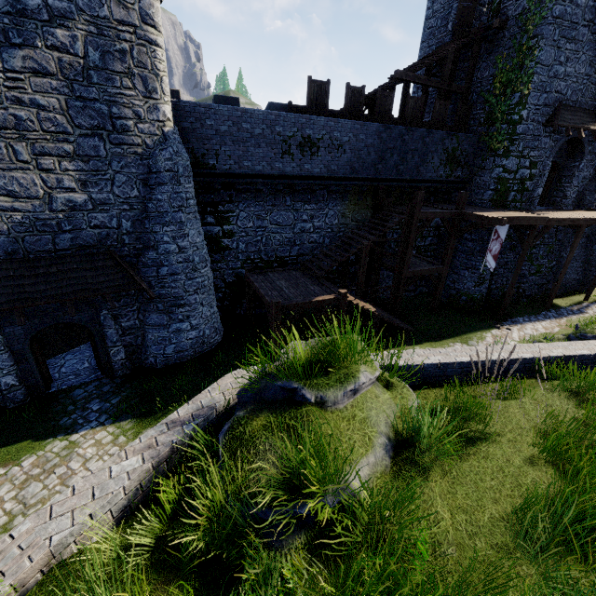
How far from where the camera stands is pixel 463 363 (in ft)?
20.4

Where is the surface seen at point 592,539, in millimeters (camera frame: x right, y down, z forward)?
(3056, 2506, 3090)

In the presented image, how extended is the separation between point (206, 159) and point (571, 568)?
14576 mm

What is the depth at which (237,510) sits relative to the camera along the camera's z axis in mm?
3146

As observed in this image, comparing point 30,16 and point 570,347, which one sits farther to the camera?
point 30,16

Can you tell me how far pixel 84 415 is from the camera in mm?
10477

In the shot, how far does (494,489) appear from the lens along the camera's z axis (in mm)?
3658

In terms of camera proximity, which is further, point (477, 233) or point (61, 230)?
point (477, 233)

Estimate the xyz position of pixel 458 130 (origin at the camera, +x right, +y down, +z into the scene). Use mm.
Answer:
(9990, -10395, 18531)

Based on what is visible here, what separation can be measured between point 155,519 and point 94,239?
1021 centimetres

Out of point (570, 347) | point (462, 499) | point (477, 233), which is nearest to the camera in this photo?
point (462, 499)

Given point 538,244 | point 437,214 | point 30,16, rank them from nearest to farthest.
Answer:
point 30,16 → point 437,214 → point 538,244

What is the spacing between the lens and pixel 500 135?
55.6 feet

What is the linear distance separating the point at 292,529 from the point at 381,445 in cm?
141

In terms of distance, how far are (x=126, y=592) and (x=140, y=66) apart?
12.6 m

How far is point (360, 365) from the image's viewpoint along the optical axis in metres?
4.34

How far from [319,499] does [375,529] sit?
583 mm

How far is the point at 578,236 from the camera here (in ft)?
56.6

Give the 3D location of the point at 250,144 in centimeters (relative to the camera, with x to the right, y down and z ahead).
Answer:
(-209, -680, 1323)

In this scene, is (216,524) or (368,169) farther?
(368,169)

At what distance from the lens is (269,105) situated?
54.9 feet

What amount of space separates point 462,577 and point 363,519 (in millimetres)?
979

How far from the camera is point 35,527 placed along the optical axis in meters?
3.12
